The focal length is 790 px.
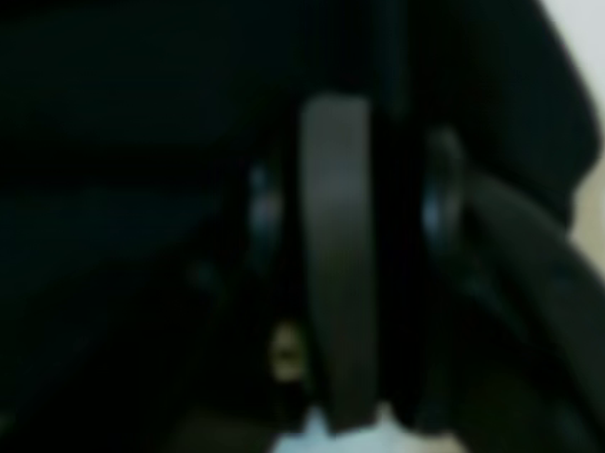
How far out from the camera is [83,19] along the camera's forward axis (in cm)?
13.2

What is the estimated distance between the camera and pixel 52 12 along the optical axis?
132 millimetres

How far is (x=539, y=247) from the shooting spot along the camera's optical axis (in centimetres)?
8.2

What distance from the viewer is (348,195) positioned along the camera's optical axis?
0.316 feet

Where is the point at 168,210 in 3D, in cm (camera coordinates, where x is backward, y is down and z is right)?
(-13.9, -0.3, -2.3)

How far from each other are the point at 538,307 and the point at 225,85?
0.077 meters

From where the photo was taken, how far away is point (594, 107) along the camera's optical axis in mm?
133

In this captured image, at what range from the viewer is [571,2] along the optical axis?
0.129 m

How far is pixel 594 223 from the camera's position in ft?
0.450

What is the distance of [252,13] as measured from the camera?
0.427ft

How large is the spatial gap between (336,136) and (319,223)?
12mm

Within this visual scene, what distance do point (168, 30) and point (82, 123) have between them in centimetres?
2.1

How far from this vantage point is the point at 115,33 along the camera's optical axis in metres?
0.132

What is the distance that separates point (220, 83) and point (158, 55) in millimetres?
11

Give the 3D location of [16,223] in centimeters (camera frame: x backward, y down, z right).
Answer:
(-13.9, -0.1, -4.8)

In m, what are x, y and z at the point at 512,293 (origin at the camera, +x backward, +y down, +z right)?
(-0.076, 0.007, 0.021)
